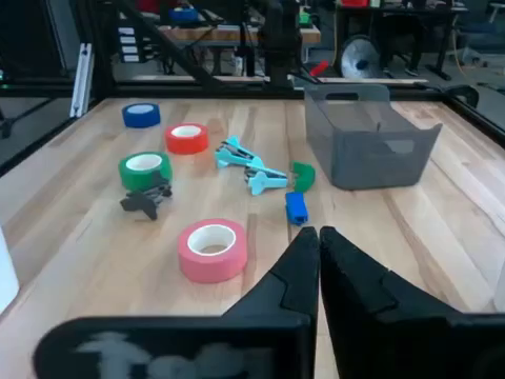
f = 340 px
in gripper-cam coordinates, is the pink tape roll an up move or a down move? -> Down
L/R offset to the grey bin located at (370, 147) from the tips? -> 8.0 cm to the right
How far in front of the tool tip does the pink tape roll sit along the gripper's pointing direction, ignoring sideways offset? -> 15.2 cm
